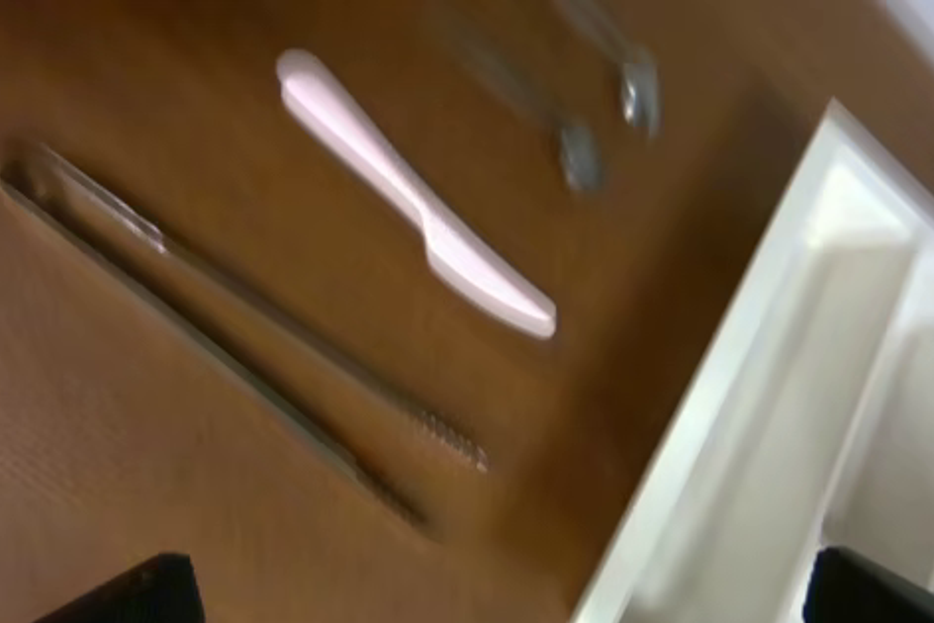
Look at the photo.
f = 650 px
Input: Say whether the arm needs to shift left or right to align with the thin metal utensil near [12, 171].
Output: Confirmed: left.
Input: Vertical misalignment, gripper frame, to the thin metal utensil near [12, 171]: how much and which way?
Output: Target offset 2.7cm up.
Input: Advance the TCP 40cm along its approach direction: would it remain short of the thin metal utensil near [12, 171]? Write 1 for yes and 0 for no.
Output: 0
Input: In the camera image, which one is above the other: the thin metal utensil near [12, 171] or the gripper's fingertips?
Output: In the camera image, the thin metal utensil near [12, 171] is above the gripper's fingertips.
